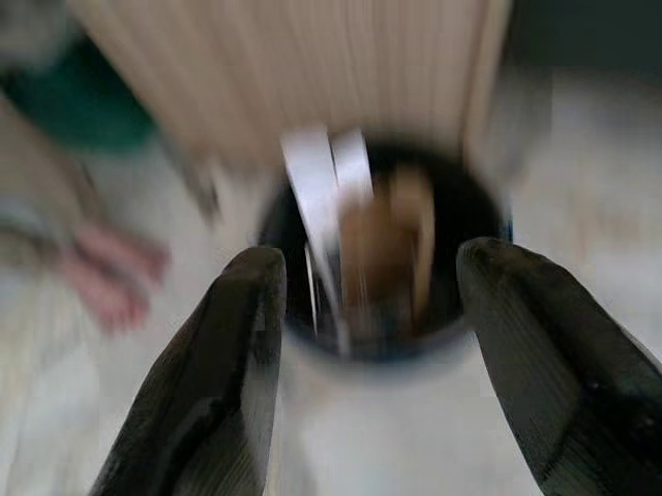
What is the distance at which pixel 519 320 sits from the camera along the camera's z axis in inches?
2.82

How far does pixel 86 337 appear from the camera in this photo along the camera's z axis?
847 mm

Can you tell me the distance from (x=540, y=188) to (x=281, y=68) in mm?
551

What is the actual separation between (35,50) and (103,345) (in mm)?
605

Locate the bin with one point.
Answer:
[471, 212]

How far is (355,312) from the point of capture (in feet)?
2.166

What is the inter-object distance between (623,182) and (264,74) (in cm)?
70.0

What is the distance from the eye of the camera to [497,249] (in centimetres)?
8.8

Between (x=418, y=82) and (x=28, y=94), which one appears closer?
(x=418, y=82)

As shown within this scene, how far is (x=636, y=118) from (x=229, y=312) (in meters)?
1.018

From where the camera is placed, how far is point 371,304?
0.657 m

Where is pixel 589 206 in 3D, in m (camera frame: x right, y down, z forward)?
(0.500, -0.066, 0.792)

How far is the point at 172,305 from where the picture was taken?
0.847m

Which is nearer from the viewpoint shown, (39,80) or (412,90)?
(412,90)

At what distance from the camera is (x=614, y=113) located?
833 millimetres

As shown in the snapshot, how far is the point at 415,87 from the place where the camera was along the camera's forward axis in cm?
52.5

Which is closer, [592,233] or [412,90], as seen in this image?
[412,90]

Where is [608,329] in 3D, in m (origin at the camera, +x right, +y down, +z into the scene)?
(0.042, 0.013, 0.062)
